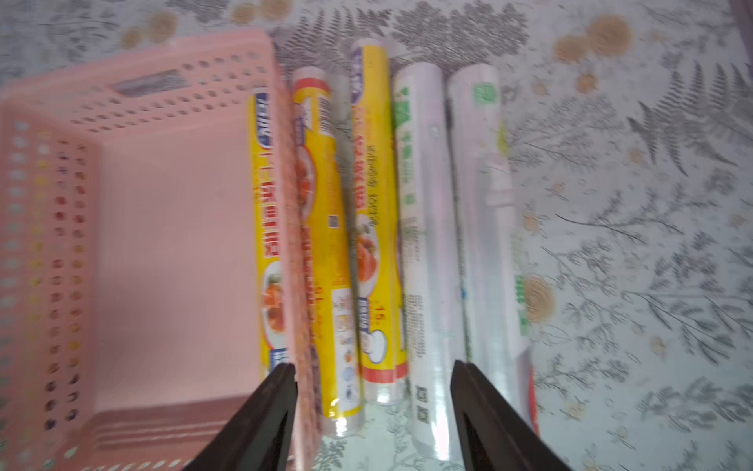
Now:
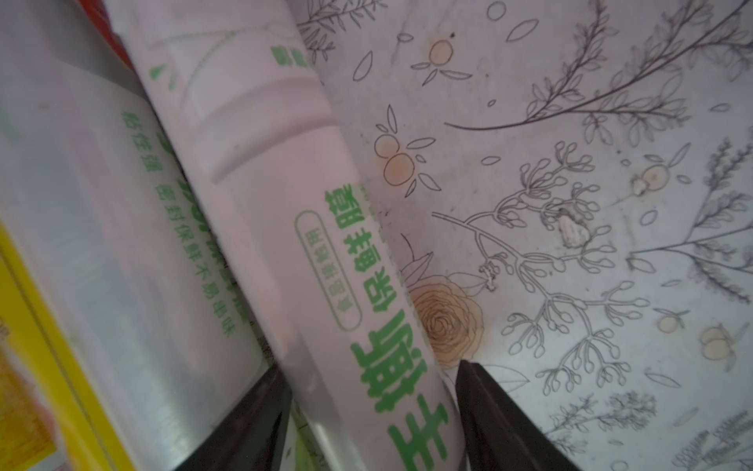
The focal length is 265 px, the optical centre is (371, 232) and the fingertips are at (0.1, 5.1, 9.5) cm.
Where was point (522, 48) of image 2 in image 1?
[589, 197]
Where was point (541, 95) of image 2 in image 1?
[594, 216]
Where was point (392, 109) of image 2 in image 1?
[534, 200]
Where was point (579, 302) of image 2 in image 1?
[599, 307]
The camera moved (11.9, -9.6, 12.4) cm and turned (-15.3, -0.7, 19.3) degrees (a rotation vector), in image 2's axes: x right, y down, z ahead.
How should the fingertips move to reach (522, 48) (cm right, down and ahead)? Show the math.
In image 1: (589, 197)
Lens distortion: small
With the camera's turn undone = (589, 197) rotated by (15.3, 0.7, -19.3) degrees = (581, 38)
Shift in x = 581 - 522 = 59 px
Pixels from centre = 581 - 371 = 210 px
Depth = (focal length · move right - pixels from centre · move ahead) / shift = (265 · 11.9 - 210 · 12.4) / 59 = (3153.5 - 2604) / 59 = 549.5 / 59 = 9.3 cm
Right of the camera ≈ 5.3 cm
Down from the camera ≈ -6.1 cm
From the fingertips = (right, down, depth) - fingertips = (5.3, -6.1, 9.3) - (0.1, 5.1, 9.5) = (5.2, -11.2, -0.2) cm
Between the fingers? no
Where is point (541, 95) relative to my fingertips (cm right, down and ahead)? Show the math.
In image 1: (594, 216)
Lens distortion: small
With the camera's turn undone = (594, 216) rotated by (15.3, 0.7, -19.3) degrees = (589, 59)
Shift in x = 589 - 541 = 48 px
Pixels from centre = 589 - 371 = 218 px
Depth = (focal length · move right - pixels from centre · move ahead) / shift = (265 · 11.9 - 218 · 12.4) / 48 = (3153.5 - 2703.2) / 48 = 450.3 / 48 = 9.4 cm
Right of the camera ≈ 6.0 cm
Down from the camera ≈ -4.5 cm
From the fingertips = (right, down, depth) - fingertips = (6.0, -4.5, 9.4) - (0.1, 5.1, 9.5) = (5.9, -9.6, -0.1) cm
Between the fingers? no
